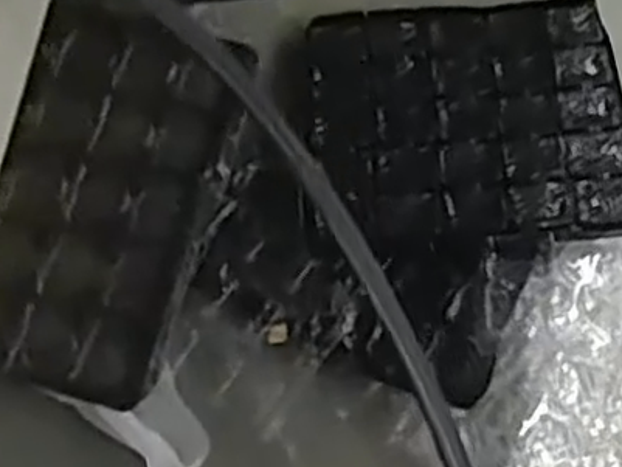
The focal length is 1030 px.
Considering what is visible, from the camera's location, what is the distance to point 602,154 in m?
0.87

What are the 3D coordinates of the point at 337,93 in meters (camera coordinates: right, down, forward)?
(0.025, -0.128, 0.947)

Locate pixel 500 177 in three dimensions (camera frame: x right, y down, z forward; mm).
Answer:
(163, -48, 875)

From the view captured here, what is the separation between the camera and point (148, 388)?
89.9 cm

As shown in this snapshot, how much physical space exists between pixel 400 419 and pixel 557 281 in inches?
6.94

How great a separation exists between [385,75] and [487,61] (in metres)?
0.10

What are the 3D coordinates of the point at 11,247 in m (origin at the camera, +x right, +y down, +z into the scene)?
(-0.259, 0.012, 0.960)

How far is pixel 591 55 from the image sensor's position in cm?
92.8

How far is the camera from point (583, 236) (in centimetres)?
85.3

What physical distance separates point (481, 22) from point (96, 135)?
37.1cm

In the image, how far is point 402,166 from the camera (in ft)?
2.93

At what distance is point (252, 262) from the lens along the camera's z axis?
3.041 feet

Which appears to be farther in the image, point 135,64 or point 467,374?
point 135,64

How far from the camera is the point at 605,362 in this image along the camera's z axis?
0.83 m

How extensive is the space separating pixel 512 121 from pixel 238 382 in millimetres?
330

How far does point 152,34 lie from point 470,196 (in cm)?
33.5

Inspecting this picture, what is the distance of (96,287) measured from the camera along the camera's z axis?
92.9 cm

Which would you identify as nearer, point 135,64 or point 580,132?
point 580,132

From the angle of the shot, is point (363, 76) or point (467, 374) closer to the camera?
point (467, 374)

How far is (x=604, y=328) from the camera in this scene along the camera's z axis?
2.752ft

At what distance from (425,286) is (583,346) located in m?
0.14
